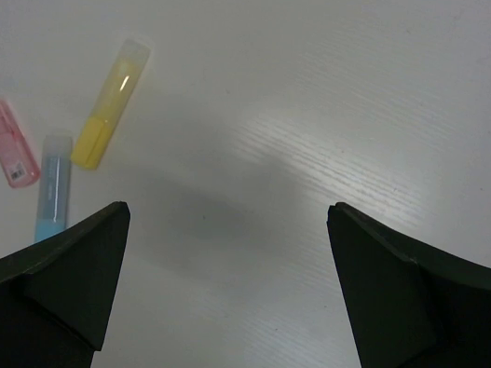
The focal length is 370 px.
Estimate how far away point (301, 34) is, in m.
0.304
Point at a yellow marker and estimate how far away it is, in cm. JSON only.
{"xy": [129, 65], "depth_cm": 31.2}
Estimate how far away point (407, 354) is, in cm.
8.4
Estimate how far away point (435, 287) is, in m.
0.073
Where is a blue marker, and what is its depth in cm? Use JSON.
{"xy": [52, 209], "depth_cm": 31.0}
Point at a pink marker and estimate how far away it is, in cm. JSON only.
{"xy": [15, 156], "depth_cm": 31.7}
